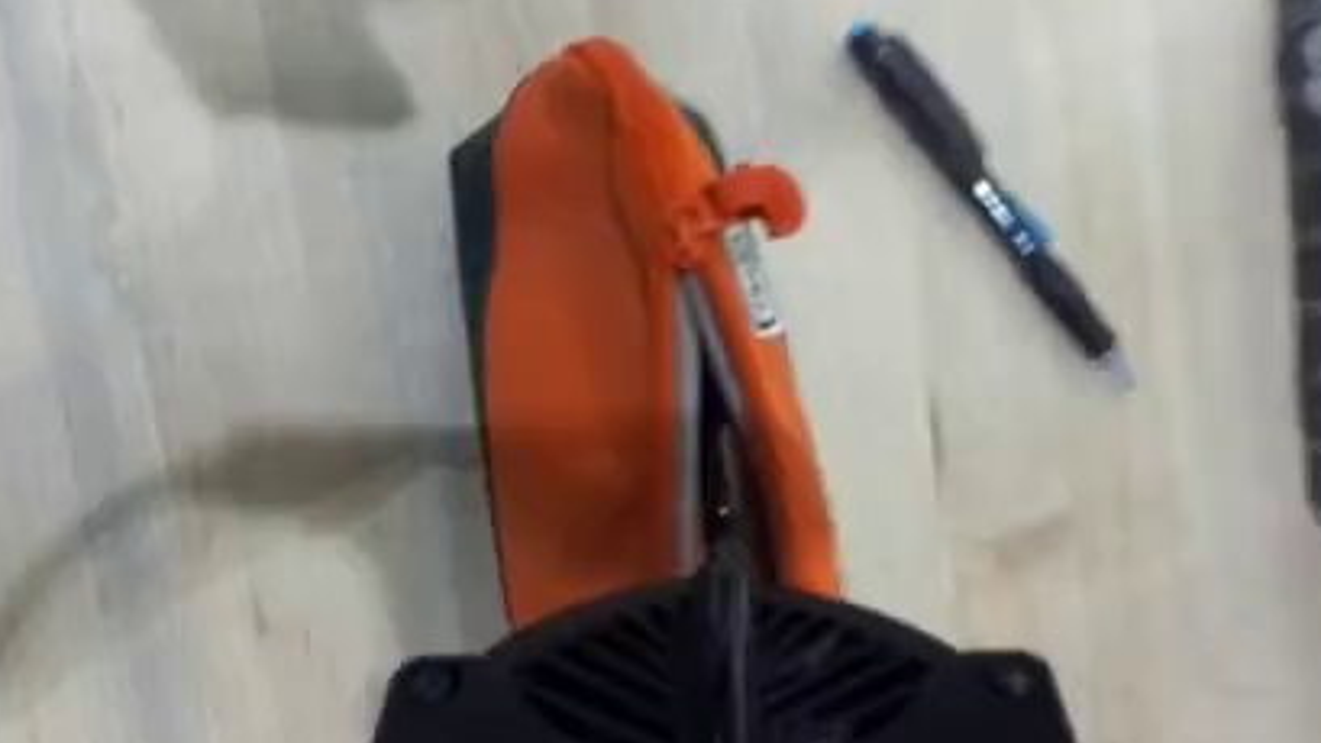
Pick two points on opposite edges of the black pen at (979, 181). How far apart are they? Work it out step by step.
Real span ≈ 14.4 cm
Edges: (860, 26), (1132, 379)
Apparent span = √((1132 - 860)² + (379 - 26)²) = 446 px
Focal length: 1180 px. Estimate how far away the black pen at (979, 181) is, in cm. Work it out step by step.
Depth = focal length × real span / apparent span = 1180 × 14.4 / 446 = 38.1 cm
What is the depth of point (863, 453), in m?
0.37
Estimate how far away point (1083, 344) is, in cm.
38.1
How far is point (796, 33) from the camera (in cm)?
35.3
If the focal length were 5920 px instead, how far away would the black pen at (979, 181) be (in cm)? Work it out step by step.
Depth = focal length × real span / apparent span = 5920 × 14.4 / 446 = 191.1 cm
